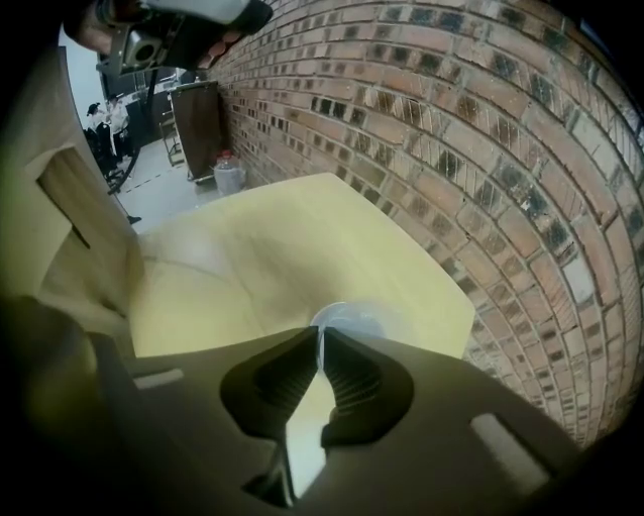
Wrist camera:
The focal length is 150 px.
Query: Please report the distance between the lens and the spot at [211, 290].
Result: roughly 21.2 cm
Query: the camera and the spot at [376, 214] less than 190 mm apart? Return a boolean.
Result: false
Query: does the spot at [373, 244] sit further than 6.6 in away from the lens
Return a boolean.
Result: true
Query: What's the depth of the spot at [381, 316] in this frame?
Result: roughly 24.5 cm
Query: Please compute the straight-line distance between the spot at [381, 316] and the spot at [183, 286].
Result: roughly 34.1 cm
